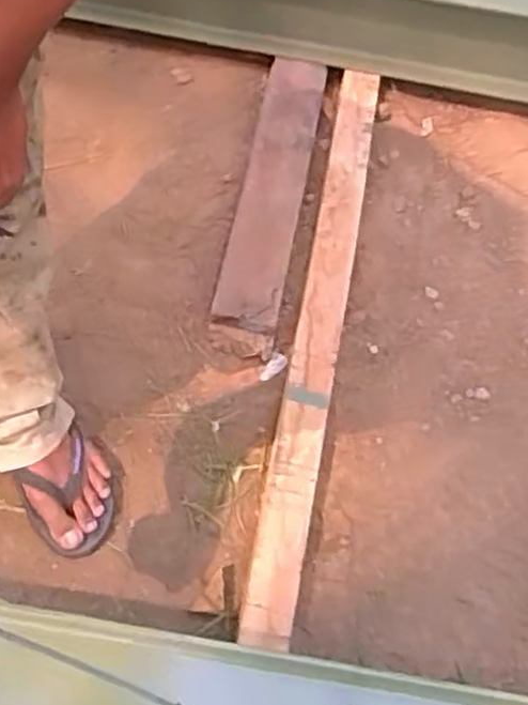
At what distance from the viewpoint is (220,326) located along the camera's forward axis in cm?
104.6

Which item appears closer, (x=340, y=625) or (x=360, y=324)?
(x=340, y=625)

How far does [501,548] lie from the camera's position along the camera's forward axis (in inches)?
38.68

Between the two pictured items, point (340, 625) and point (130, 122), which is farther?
point (130, 122)

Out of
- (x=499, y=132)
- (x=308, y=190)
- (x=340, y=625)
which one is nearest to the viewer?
(x=340, y=625)

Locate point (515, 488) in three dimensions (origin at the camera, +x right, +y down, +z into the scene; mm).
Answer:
(320, 177, 1029)

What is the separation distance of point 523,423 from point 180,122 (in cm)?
71.5

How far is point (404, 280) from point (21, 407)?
0.61 metres

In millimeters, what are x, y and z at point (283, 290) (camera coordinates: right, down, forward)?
(23, -89, 1097)

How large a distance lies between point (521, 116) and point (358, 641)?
3.162 ft

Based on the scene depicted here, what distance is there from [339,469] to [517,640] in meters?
0.28

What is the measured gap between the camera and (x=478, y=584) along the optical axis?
3.128ft

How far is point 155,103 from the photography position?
50.03 inches

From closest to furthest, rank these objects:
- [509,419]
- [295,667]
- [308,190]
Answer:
1. [295,667]
2. [509,419]
3. [308,190]

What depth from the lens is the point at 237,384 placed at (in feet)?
3.40

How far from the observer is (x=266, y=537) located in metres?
0.90

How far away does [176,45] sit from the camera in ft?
4.38

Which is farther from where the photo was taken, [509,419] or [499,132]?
[499,132]

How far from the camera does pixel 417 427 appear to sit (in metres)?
1.04

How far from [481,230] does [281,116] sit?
0.37 m

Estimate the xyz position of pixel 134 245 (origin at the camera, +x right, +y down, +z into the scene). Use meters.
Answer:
(-0.201, -0.163, 1.137)

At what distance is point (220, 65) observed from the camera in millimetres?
1347

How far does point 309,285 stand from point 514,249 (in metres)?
0.35
